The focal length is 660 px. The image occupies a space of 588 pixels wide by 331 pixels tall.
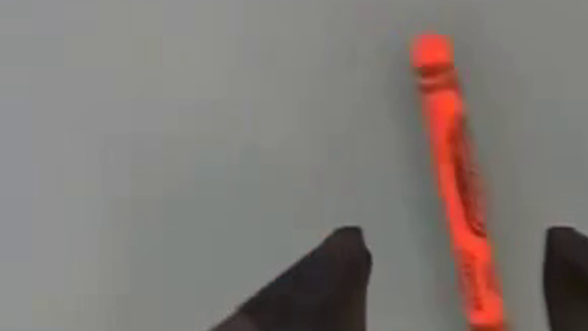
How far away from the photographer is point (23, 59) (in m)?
0.162

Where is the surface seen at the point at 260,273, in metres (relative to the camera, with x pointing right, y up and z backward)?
(-0.007, -0.024, -0.153)

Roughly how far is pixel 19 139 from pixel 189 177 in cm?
4.0

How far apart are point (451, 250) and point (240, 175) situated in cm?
5.1

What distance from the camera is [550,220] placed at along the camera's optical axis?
5.66 inches

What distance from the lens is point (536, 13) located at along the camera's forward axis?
14.5cm

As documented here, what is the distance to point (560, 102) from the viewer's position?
5.66 inches

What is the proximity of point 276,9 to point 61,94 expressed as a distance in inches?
2.10

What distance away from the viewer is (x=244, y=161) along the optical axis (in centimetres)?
15.4

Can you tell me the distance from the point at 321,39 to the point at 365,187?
0.117ft

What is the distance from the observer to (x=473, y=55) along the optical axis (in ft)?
0.482

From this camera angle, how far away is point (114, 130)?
6.25 inches

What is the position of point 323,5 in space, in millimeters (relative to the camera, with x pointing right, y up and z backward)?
(7, 37, -152)

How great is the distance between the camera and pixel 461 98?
0.142 m

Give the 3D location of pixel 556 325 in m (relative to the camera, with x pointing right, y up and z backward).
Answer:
(0.040, -0.024, -0.095)

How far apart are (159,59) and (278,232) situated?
0.159 ft

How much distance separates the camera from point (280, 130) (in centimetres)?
15.3

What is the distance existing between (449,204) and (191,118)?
2.44 inches
